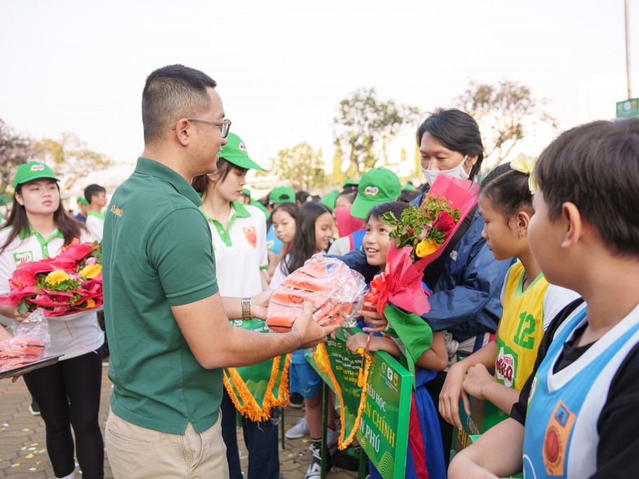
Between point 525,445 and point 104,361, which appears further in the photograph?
point 104,361

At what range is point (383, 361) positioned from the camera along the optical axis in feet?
8.44

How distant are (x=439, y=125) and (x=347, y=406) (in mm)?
1850

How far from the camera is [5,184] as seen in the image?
19.8 meters

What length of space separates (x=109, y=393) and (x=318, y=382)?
3.72m

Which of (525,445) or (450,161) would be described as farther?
(450,161)

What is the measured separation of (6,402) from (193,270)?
6187 mm

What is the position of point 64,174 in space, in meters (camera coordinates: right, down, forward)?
(-17.31, -4.43, 35.43)

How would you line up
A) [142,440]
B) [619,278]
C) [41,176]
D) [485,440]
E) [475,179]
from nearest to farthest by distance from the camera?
[619,278] < [485,440] < [142,440] < [475,179] < [41,176]

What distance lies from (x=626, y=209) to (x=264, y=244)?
3.13 meters

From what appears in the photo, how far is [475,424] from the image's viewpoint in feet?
7.88

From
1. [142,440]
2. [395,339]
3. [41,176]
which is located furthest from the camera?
[41,176]

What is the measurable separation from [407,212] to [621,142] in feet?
4.87

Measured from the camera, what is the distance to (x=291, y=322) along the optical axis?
2467 mm

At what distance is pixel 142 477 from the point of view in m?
2.17

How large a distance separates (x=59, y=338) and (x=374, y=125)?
77.6ft

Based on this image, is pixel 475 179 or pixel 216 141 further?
pixel 475 179

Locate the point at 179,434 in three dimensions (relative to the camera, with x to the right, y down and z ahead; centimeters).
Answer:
(-57, 79, 211)

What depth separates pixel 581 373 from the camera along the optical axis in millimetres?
1113

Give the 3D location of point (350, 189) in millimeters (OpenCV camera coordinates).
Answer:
(438, -705, 7297)

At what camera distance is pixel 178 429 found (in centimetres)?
210

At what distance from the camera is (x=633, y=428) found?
37.1 inches

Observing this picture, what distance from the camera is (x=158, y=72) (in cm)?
225
